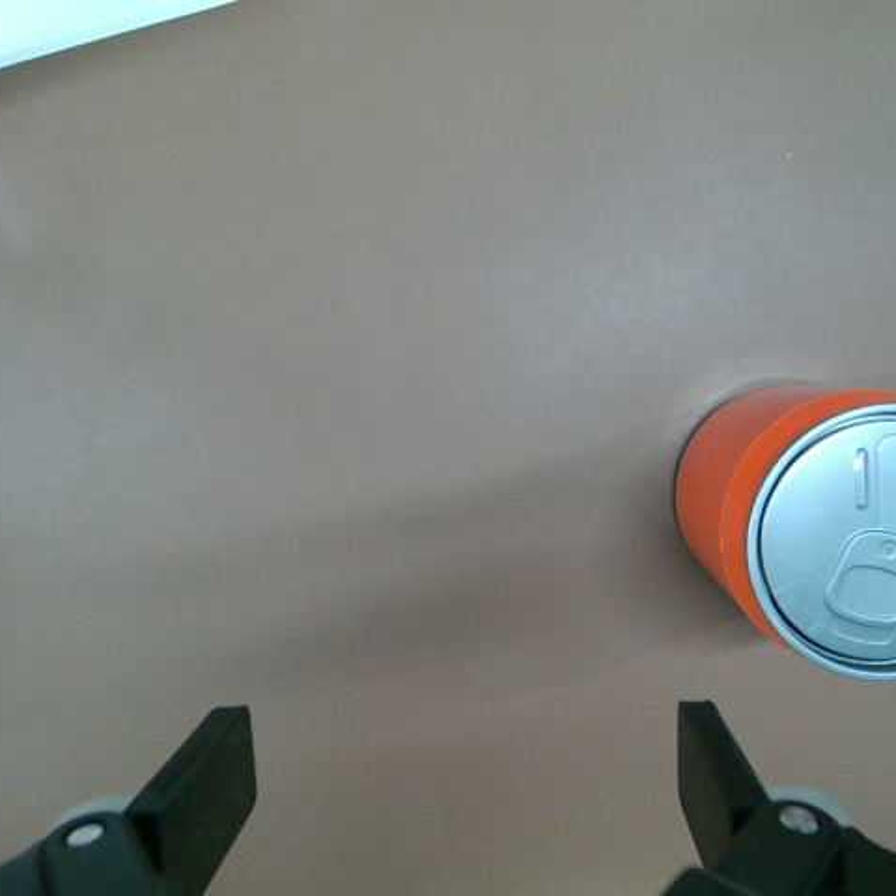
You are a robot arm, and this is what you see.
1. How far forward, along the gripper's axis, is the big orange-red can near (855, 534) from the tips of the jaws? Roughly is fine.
26 cm
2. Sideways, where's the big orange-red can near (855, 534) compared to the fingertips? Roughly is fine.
21 cm to the right
